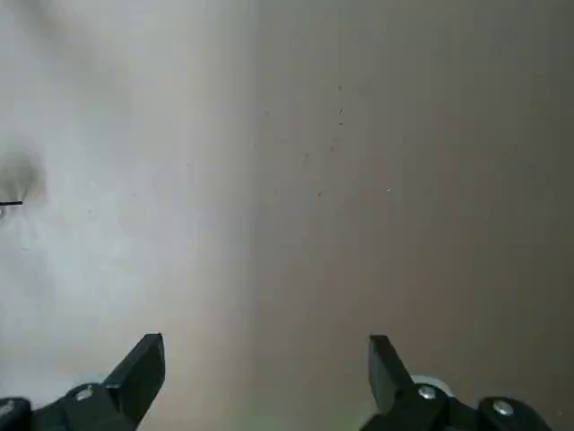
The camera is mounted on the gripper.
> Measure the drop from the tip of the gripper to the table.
43.1cm.
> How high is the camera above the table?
57.5cm.
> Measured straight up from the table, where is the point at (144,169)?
0.0cm.
